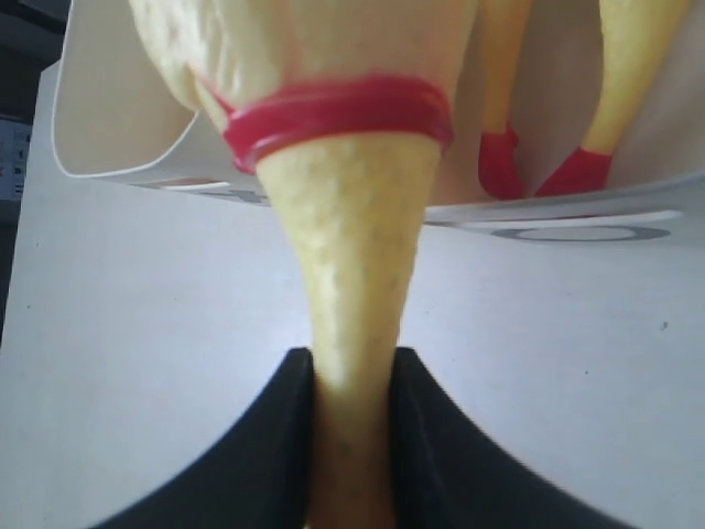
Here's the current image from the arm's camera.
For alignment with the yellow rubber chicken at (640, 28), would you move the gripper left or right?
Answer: right
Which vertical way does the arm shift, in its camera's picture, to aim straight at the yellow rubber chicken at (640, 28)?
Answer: up
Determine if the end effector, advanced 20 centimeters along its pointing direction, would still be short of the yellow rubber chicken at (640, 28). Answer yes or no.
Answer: no
